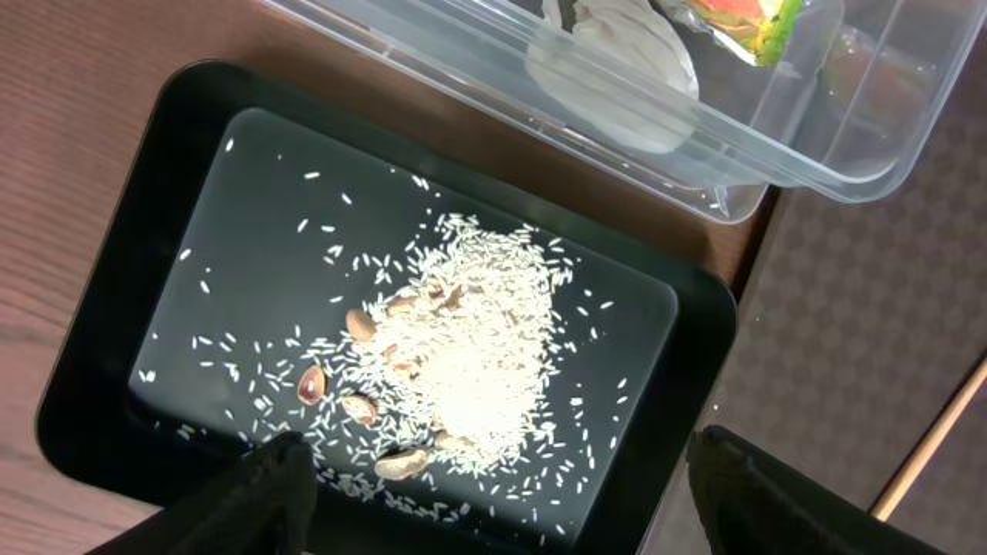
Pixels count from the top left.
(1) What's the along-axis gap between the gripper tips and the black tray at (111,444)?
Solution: About 10.4 cm along the axis.
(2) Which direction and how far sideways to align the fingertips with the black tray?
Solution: 18.2 cm left to line up with the black tray.
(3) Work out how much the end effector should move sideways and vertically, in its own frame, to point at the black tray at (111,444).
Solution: The alignment correction needed for the black tray at (111,444) in the tool frame is 18.2 cm left and 10.2 cm down.
